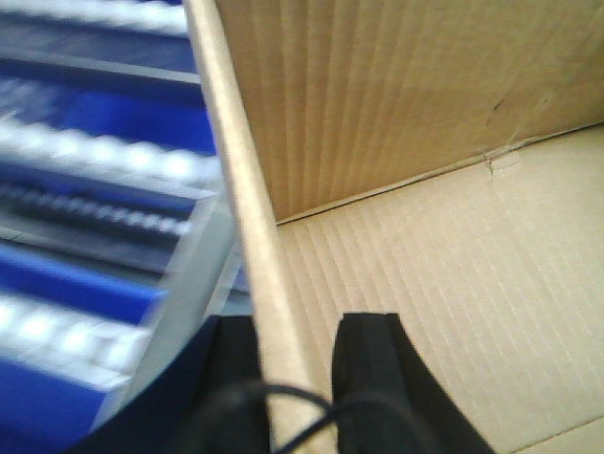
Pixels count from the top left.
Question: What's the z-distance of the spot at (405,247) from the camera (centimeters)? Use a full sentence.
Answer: The spot at (405,247) sits 30.2 centimeters from the camera.

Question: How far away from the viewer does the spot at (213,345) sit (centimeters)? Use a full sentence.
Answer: The z-distance from the camera to the spot at (213,345) is 9.1 centimeters.

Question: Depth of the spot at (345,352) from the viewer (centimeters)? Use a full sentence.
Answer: Looking through the camera, the spot at (345,352) is about 9.0 centimeters away.

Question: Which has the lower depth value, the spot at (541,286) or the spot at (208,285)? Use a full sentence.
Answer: Between the spot at (208,285) and the spot at (541,286), the nearer to the camera turns out to be the spot at (541,286).

